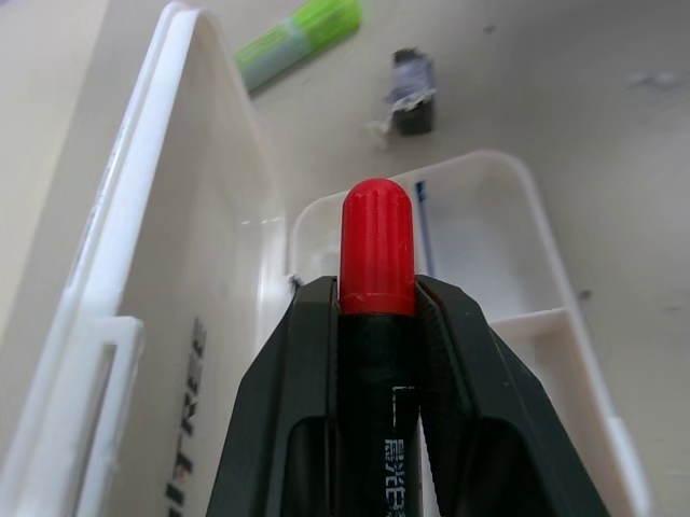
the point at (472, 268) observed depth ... 0.16 m
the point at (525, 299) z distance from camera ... 0.14 m
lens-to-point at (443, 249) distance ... 0.17 m
